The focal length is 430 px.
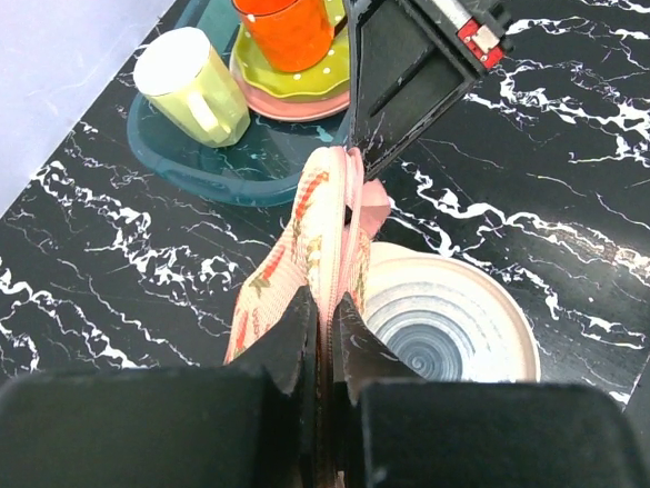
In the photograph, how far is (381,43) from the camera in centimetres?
19.9

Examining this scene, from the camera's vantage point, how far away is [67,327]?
48.8cm

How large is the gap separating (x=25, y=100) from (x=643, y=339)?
708 millimetres

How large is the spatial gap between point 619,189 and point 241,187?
33.5 centimetres

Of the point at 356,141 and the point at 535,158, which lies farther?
the point at 535,158

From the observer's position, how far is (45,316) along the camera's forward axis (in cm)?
50.3

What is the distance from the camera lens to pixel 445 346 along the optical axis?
36.2 centimetres

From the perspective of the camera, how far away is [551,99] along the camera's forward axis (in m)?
0.423

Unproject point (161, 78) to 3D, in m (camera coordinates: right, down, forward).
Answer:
(-0.155, -0.158, 0.414)

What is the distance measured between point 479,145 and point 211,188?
0.264 meters

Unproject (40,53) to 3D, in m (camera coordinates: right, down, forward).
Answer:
(-0.348, -0.233, 0.534)

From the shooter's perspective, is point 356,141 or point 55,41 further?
point 55,41

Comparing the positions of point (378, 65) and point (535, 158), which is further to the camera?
point (535, 158)

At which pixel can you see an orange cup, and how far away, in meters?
(282, 19), 0.421 meters

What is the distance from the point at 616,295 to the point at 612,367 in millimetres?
59

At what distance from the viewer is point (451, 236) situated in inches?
15.89

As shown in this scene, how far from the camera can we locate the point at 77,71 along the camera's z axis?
577mm

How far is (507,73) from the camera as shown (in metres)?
0.446

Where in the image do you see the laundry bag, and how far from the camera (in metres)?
(316,223), 0.156 metres
